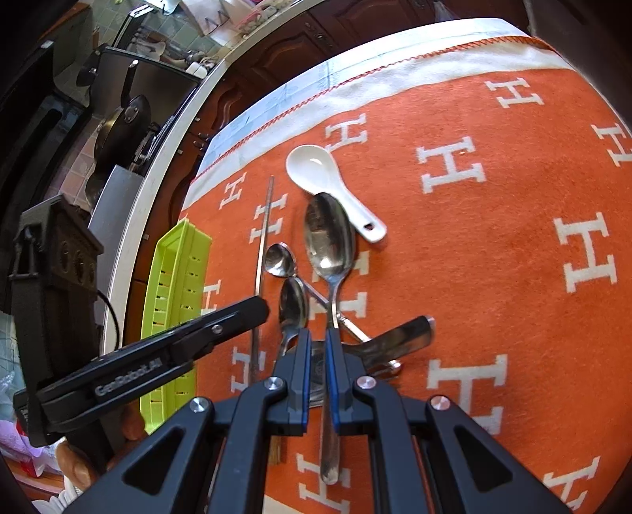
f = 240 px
Question: If I drew a straight line from the surface at (396, 269) to the surface at (504, 246), how long would it be (millimetres)?
Answer: 70 millimetres

Question: What is the distance between the camera and the surface at (394, 354) (millimetres)?
Answer: 99 millimetres

Question: Quick one: depth of the surface at (418, 406) (millimetres)?
Answer: 71 millimetres

Question: Estimate the distance between the camera and the surface at (491, 251). Give it in millimetres.
Answer: 112 millimetres

Question: How far is the surface at (228, 237) from me, looking through this camera (millimetres)?
Answer: 274 millimetres

Question: How far back from the lens is the surface at (504, 246) (millimetres)?
Answer: 108 millimetres

